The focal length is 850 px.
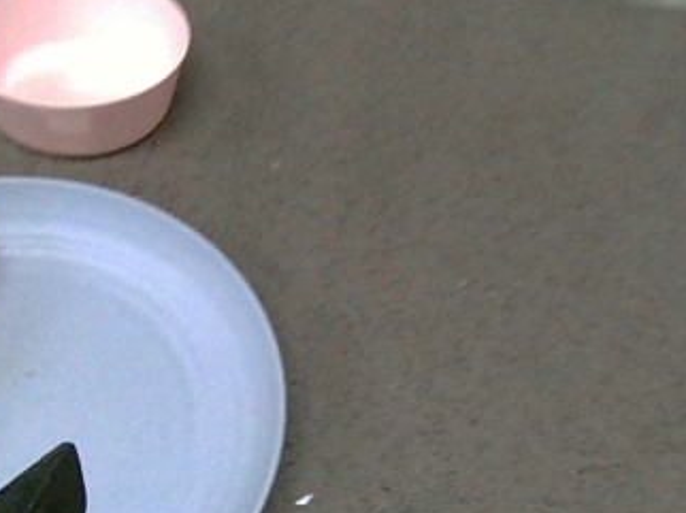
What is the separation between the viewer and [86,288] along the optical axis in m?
0.376

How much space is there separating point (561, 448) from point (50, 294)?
232 millimetres

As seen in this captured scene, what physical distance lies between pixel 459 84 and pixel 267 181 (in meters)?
0.154

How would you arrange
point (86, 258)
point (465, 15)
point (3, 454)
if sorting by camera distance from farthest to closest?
point (465, 15)
point (86, 258)
point (3, 454)

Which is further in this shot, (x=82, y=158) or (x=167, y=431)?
(x=82, y=158)

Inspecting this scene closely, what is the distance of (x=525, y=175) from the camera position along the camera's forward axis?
0.479 metres

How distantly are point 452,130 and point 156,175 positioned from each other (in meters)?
0.173

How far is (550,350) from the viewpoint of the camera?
0.399 metres

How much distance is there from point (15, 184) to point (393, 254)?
0.588 ft

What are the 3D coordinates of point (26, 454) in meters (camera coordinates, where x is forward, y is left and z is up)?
(0.323, 0.121, -0.076)

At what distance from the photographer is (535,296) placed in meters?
0.419

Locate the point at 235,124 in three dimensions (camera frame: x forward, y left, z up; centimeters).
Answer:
(47.2, 5.9, 7.3)

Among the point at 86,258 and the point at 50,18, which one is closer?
the point at 86,258

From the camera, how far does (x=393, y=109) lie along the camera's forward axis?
50.1cm

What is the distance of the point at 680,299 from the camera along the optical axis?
433 millimetres

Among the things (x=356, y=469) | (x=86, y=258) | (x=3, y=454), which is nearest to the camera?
(x=3, y=454)

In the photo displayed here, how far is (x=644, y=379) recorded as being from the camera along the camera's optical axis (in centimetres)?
39.5

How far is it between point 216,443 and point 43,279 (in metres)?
0.112

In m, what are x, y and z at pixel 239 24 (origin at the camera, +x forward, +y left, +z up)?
(0.537, 0.065, 0.146)

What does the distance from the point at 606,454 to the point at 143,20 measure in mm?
332

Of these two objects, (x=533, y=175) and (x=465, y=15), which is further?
(x=465, y=15)

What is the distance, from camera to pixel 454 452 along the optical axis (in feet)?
1.167

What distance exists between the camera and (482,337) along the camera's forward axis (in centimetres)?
39.8
